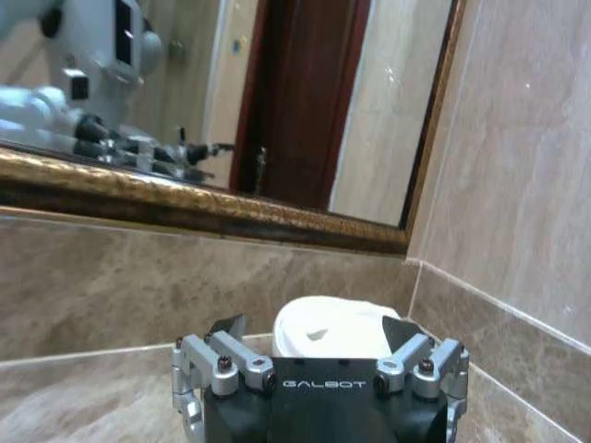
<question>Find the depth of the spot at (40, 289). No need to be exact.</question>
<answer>roughly 0.35 m</answer>
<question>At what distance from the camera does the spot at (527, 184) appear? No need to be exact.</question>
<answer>roughly 0.62 m</answer>
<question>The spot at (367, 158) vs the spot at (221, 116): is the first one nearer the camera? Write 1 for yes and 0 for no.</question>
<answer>1</answer>
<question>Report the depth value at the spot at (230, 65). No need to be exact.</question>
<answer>roughly 1.67 m</answer>
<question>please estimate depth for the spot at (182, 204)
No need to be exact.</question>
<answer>roughly 0.42 m</answer>
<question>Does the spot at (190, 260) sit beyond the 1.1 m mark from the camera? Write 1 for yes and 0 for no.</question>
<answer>0</answer>
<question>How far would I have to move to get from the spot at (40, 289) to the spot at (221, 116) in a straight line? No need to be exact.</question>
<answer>roughly 1.45 m</answer>
